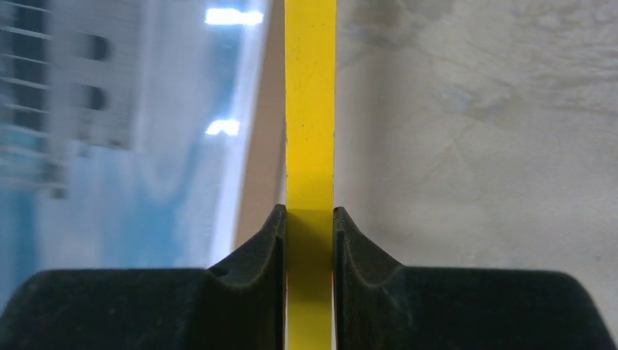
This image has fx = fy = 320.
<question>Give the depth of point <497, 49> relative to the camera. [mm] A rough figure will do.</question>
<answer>About 184 mm</answer>
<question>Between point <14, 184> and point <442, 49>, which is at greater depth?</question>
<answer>Point <14, 184></answer>
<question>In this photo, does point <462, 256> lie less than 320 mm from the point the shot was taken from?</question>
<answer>Yes</answer>
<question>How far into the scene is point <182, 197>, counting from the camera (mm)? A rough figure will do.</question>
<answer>About 229 mm</answer>
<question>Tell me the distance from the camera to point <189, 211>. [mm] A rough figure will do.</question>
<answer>About 231 mm</answer>
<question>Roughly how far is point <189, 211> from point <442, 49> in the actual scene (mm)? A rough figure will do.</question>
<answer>About 200 mm</answer>
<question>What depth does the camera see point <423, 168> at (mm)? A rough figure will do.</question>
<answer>About 202 mm</answer>
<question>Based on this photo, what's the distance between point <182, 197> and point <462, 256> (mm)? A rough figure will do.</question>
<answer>About 198 mm</answer>
